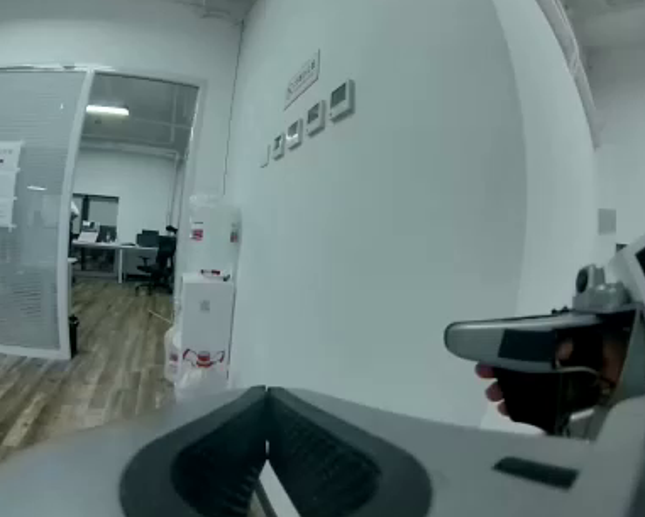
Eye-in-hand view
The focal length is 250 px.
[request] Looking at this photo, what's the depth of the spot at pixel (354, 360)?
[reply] roughly 54.3 centimeters
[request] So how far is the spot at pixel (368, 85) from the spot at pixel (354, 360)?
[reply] roughly 61.8 centimeters
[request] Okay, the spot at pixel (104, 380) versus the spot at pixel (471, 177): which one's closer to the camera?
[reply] the spot at pixel (471, 177)
